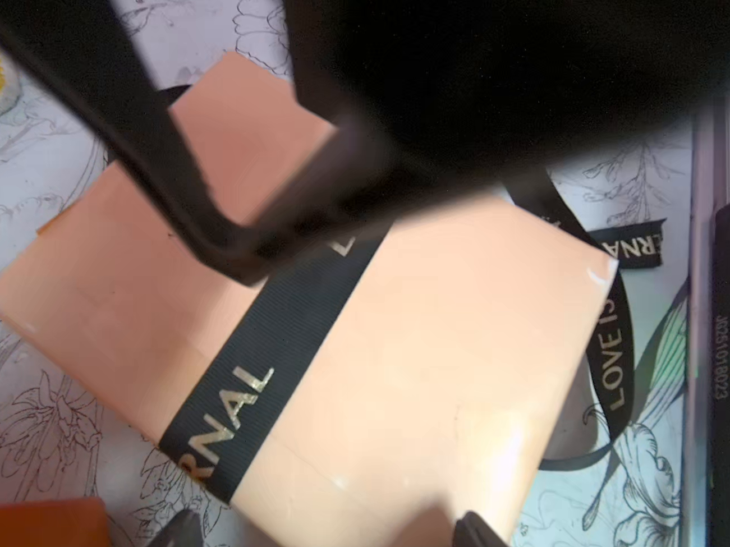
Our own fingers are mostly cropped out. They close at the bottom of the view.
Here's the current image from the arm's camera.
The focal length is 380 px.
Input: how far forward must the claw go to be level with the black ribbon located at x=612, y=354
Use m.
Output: 0.095
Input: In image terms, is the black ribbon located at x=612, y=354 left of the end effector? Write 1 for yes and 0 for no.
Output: 0
